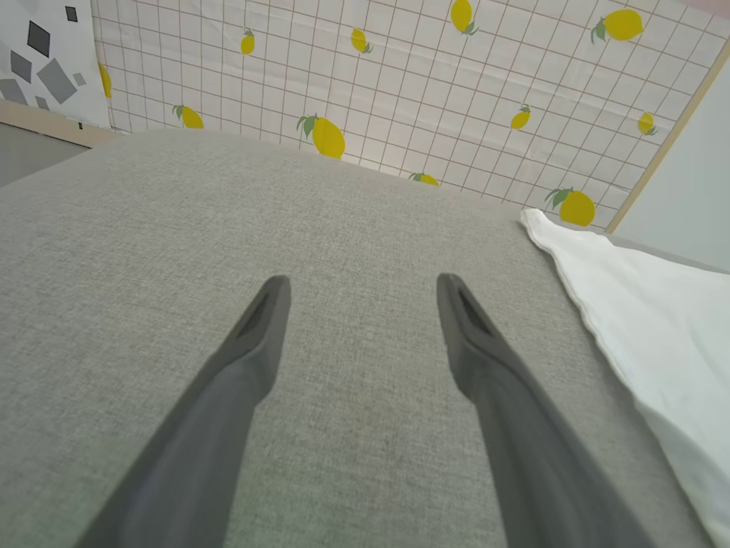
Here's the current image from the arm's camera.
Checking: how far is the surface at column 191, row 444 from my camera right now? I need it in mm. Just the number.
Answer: 62
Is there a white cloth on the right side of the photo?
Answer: Yes, a white cloth lies on the right side.
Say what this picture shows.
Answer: A gripper's two dark grey fingers reach over a grey fabric-like surface, with a white cloth on the right and a lemon-patterned panel behind.
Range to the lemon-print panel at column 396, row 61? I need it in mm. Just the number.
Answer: 723
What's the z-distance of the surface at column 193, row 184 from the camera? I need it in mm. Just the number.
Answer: 261
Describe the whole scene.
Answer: Two dark gripper fingers extend from the bottom of the view over a mostly bare grey surface with a woven look. A white cloth lies at the right. Along the back is a white panel with a brown grid and yellow lemons, and at the upper left is a white area with grey and black diamond shapes.
